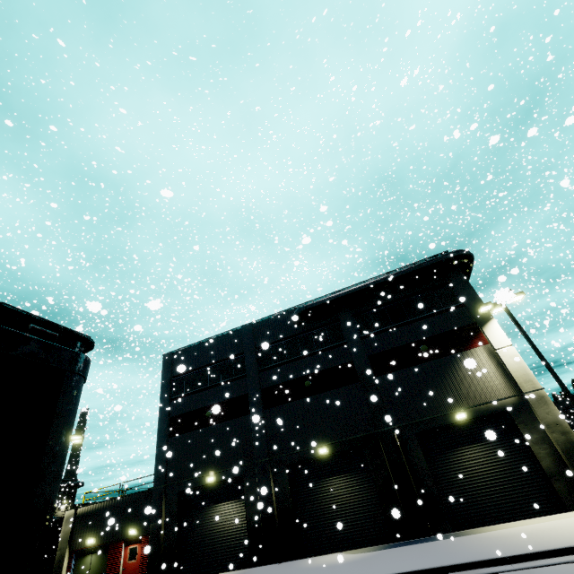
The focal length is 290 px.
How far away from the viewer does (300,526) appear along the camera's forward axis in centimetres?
1639

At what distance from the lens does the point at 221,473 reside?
19109 mm

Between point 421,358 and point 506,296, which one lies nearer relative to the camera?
point 506,296

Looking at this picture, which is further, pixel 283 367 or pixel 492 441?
pixel 283 367

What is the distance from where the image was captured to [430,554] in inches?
439

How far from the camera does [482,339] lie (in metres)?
17.4

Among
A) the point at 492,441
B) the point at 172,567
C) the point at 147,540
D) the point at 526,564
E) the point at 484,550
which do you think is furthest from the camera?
the point at 147,540

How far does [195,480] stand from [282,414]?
744 centimetres

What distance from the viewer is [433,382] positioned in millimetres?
17250

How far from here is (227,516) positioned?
18.0 metres

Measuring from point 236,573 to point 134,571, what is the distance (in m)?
8.00

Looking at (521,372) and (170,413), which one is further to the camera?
(170,413)

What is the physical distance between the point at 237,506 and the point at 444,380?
49.3 feet

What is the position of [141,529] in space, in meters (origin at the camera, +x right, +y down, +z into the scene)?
(-9.74, 16.21, 19.17)

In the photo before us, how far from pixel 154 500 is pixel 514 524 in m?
20.7

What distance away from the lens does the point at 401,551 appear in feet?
41.1

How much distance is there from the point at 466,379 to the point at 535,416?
3.30 metres

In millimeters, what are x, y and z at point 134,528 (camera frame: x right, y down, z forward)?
(-10196, 16212, 19250)

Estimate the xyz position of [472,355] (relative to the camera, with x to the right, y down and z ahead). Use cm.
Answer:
(1110, 411, 1720)

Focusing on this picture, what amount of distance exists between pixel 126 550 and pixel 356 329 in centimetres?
2120

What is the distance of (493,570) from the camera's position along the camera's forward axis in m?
8.95

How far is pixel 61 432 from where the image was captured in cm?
139

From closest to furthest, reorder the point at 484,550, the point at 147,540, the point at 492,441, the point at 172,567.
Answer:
the point at 484,550 → the point at 492,441 → the point at 172,567 → the point at 147,540
